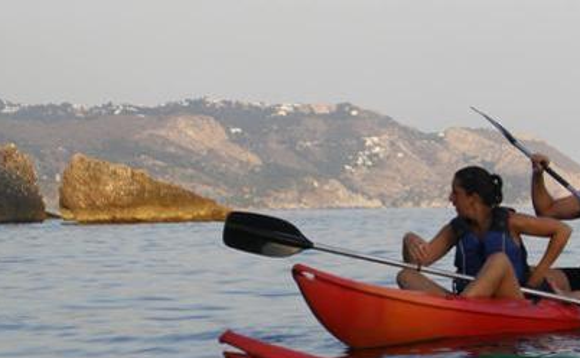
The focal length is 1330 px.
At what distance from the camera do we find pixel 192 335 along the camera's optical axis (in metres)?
10.6

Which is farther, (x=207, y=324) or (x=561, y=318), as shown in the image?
(x=207, y=324)

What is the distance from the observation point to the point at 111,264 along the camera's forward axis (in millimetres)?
21740

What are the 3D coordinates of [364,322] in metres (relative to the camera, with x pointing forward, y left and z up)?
(8.96, -0.50, -0.97)

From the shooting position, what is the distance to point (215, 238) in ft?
113

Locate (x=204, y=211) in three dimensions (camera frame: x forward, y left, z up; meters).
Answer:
(55.08, 3.54, -1.34)

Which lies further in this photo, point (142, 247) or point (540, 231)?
point (142, 247)

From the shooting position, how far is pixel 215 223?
5465 centimetres

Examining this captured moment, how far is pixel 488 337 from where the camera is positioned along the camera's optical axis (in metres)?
8.88

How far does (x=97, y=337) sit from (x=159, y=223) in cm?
4348

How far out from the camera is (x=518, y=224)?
906 cm

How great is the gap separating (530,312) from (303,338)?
6.24 feet

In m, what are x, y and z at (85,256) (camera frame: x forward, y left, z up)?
(24.77, 3.78, -1.43)

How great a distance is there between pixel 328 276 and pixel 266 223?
62cm

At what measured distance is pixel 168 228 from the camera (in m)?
44.8

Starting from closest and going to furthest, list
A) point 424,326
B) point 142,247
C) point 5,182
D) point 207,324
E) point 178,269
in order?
point 424,326 → point 207,324 → point 178,269 → point 142,247 → point 5,182

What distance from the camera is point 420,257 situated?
29.5ft

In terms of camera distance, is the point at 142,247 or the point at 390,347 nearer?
the point at 390,347

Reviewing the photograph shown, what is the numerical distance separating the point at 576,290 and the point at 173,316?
3960 millimetres

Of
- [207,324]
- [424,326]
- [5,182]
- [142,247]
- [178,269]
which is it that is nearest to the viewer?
[424,326]

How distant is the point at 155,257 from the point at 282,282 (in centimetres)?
772

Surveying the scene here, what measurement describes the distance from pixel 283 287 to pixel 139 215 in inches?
1520

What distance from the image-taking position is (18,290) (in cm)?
1572
